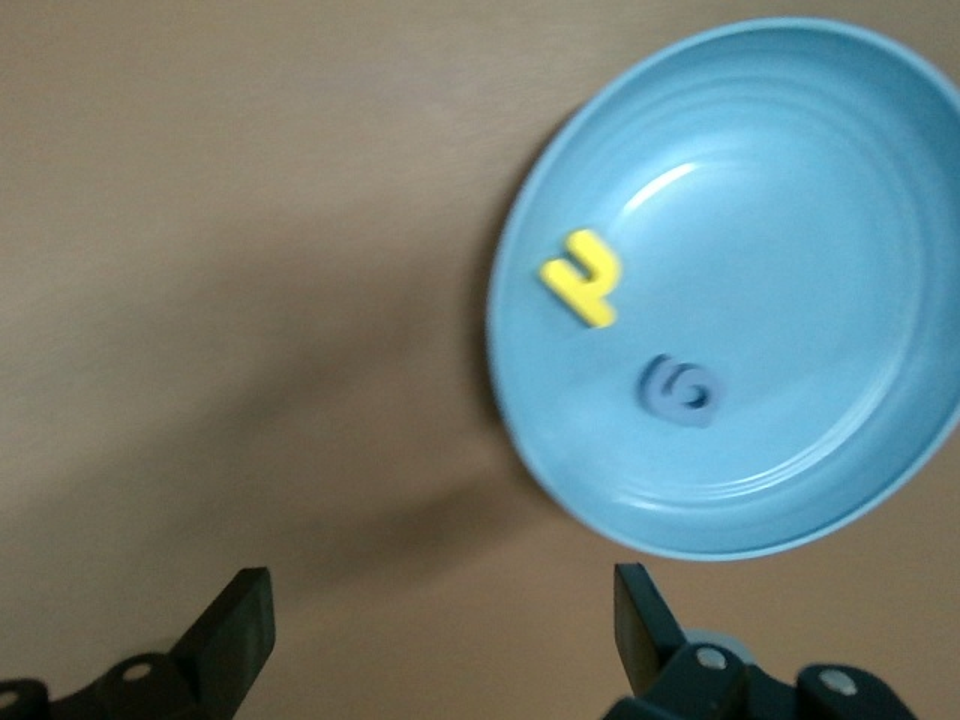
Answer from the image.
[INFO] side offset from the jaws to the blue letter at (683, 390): 0.090 metres right
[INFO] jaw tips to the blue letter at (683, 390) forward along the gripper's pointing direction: 0.070 metres
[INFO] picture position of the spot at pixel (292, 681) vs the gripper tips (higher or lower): lower
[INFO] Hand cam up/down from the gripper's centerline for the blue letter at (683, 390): up
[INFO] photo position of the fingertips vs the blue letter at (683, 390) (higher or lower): lower
